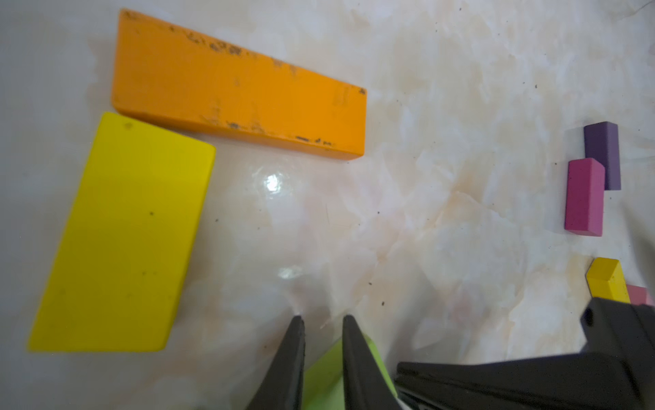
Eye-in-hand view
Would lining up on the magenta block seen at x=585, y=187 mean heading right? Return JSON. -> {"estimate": true}
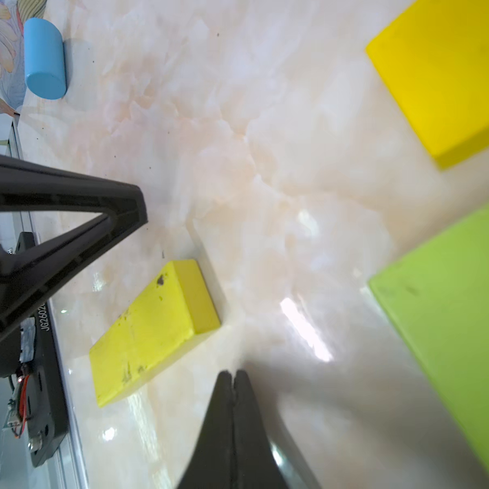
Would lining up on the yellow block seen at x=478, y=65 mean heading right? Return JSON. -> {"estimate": true}
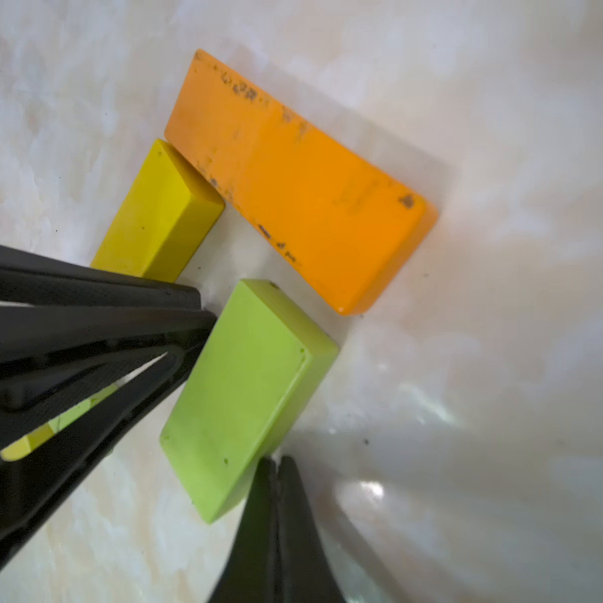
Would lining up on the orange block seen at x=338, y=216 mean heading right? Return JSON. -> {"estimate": true}
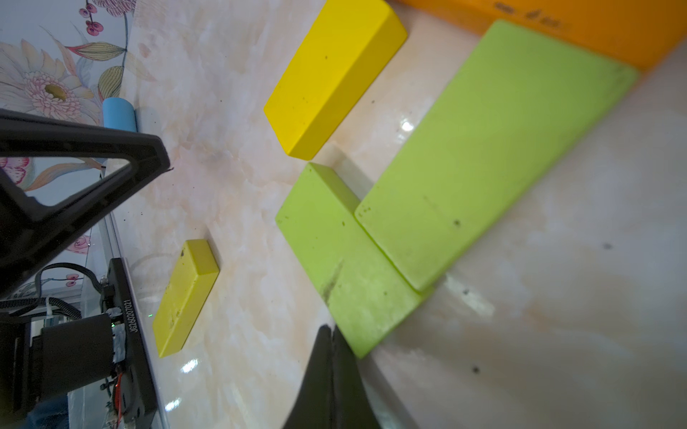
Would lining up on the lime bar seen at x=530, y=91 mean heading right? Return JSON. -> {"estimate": true}
